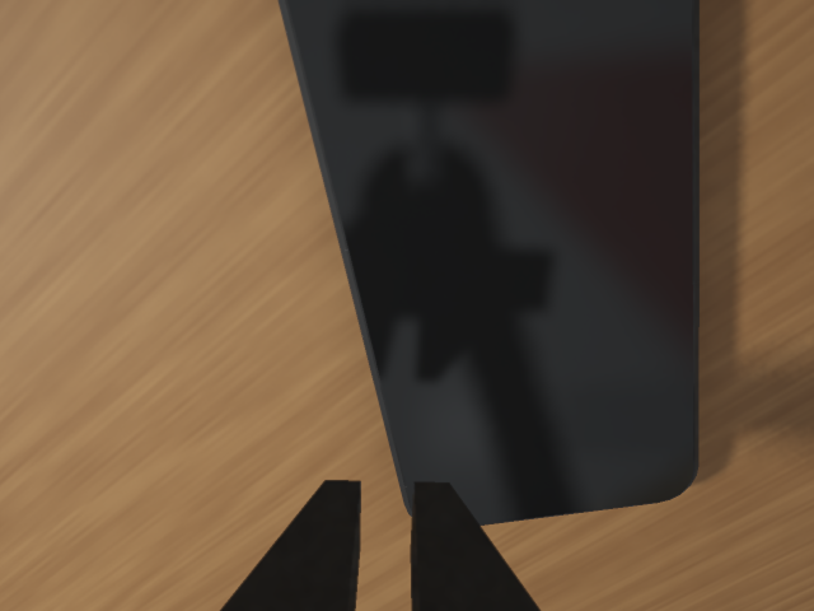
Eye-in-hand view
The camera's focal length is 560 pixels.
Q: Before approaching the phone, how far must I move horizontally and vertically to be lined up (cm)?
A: right 2.6 cm, up 4.3 cm
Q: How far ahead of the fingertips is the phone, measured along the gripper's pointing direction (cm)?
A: 2.8 cm
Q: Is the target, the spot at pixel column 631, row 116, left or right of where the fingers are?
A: right
